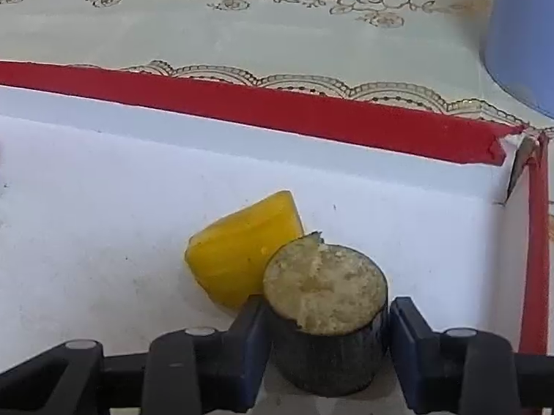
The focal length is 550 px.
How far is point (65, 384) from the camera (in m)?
0.072
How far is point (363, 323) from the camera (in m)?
0.124
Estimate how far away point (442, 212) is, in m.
0.216
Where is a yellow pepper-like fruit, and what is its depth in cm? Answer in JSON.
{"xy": [229, 254], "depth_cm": 17.4}
